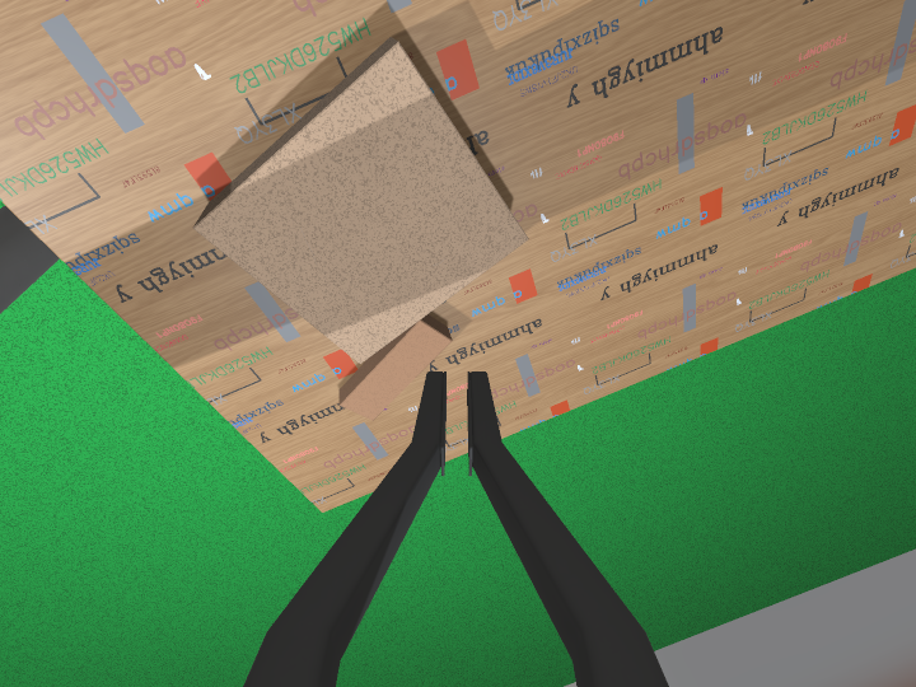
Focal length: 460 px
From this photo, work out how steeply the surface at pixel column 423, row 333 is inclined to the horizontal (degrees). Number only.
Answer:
0
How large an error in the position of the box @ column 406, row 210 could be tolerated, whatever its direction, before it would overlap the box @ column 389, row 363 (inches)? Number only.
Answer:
0.5
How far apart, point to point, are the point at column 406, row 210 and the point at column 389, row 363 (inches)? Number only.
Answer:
5.4
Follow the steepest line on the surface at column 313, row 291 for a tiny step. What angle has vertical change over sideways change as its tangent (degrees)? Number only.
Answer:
0
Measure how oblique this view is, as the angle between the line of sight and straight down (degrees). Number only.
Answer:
38
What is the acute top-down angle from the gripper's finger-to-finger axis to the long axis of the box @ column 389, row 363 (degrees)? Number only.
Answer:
47
